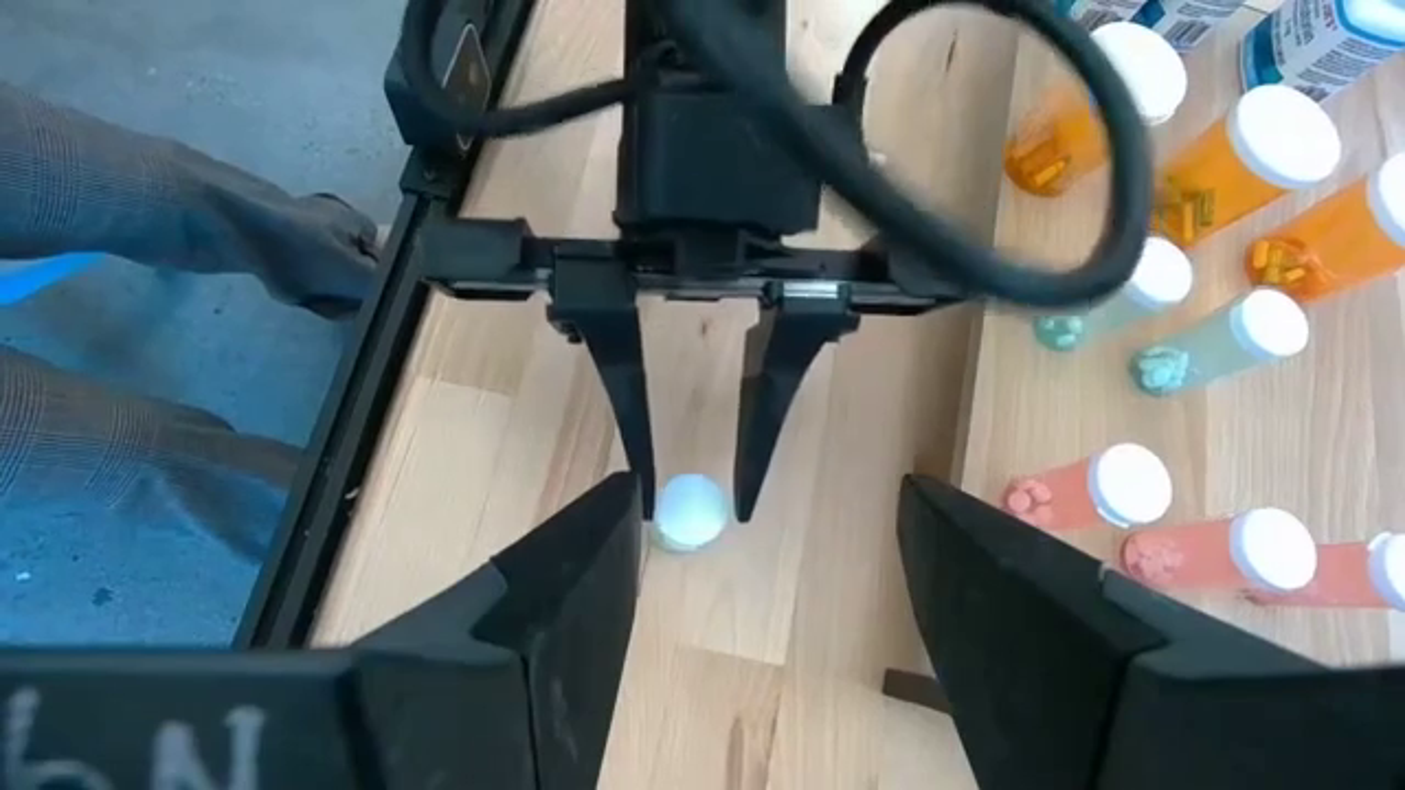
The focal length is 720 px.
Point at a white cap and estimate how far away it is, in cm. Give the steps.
Position in the image: (1285, 139)
Edges: (1242, 96), (1324, 178)
Size in the image = sqrt((1324 - 1242)**2 + (178 - 96)**2) = 116 px
Actual size ~ 4.6 cm
Depth = focal length * actual size / size in the image = 720 * 4.6 / 116 = 28.6 cm
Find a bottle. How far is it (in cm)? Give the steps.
Position in the image: (1340, 244)
Edges: (1319, 204), (1365, 279)
Size in the image = sqrt((1365 - 1319)**2 + (279 - 204)**2) = 88 px
Actual size ~ 3.8 cm
Depth = focal length * actual size / size in the image = 720 * 3.8 / 88 = 31.1 cm
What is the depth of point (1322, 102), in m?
0.410
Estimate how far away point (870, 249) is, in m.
0.242
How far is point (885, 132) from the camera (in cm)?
39.4
